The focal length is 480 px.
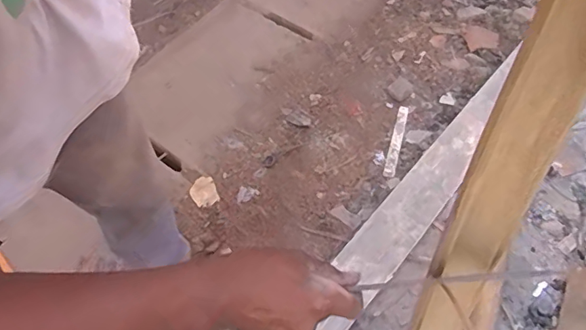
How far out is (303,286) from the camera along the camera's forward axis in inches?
15.34

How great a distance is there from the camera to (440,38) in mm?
1443

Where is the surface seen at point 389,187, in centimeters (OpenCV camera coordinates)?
(23.6, 5.3, 116.2)

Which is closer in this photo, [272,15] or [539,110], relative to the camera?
[539,110]

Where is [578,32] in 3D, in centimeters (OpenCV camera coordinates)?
(16.3, -7.5, 26.0)

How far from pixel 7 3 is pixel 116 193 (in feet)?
1.428

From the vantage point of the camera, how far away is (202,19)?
162.5 centimetres

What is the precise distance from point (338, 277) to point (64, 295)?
209 mm

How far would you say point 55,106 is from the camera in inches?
18.69

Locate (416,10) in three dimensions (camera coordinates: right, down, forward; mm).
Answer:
(410, -511, 1538)

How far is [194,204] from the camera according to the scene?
1.266m

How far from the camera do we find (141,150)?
674mm

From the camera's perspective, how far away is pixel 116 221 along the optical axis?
84.3 centimetres

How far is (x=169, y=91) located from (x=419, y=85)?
2.437 ft

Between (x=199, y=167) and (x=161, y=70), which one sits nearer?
(x=199, y=167)

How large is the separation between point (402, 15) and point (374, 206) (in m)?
0.732

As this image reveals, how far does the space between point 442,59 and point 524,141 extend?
3.783 feet

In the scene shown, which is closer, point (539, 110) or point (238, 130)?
point (539, 110)

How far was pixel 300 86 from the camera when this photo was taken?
143.3 cm

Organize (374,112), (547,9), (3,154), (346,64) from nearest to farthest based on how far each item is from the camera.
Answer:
(547,9), (3,154), (374,112), (346,64)

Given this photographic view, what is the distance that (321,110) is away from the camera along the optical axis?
1.342m

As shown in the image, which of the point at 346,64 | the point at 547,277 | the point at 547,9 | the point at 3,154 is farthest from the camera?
the point at 346,64

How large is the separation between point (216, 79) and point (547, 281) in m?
1.043
